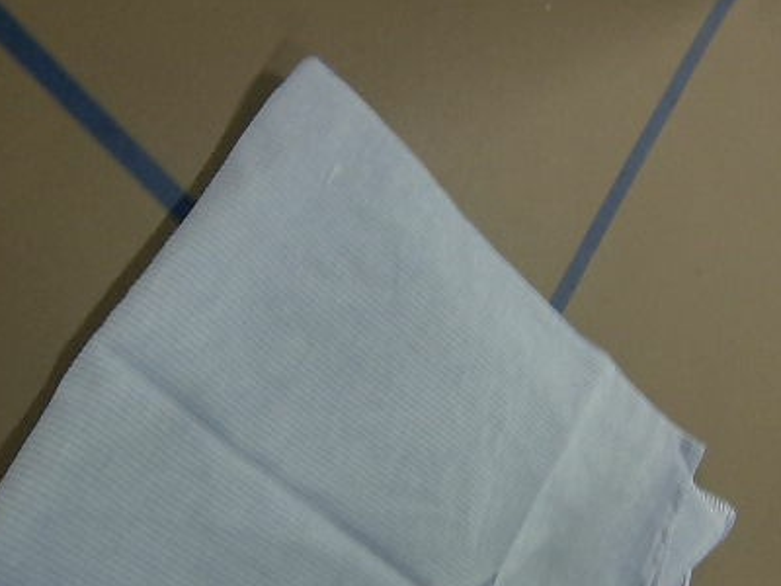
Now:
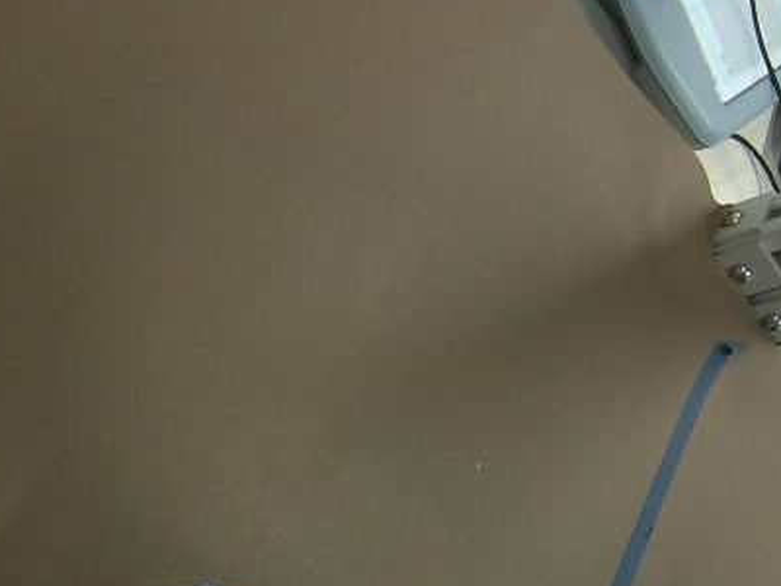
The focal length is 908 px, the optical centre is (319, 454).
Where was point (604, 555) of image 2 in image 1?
[636, 110]
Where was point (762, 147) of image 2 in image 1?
out of view
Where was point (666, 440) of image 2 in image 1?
[694, 35]
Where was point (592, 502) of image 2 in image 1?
[630, 66]
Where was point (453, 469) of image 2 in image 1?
[526, 8]
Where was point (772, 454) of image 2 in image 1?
out of view
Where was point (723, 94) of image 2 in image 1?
out of view
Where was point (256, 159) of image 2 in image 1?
out of view
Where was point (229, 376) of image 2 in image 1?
out of view
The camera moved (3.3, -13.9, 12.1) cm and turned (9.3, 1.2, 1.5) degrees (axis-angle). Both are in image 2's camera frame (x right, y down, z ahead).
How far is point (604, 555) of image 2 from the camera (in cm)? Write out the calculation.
Match in image 1: (636, 110)
Lens distortion: small
With the camera's turn undone = (636, 110) rotated by (-9.3, -1.2, -1.5) degrees = (594, 264)
Shift in y = 264 - 555 = -291 px
Pixels from centre = 264 - 454 = -190 px
Depth = (focal length * move down - pixels from centre * move ahead) / shift = (908 * (-13.9) - (-190) * 12.1) / (-291) = (-12621.2 - (-2299)) / (-291) = -10322.2 / (-291) = 35.5 cm
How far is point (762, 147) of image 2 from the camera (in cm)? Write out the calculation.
Match in image 1: out of view, so can't triangulate
Depth by eye ~ 66.4 cm
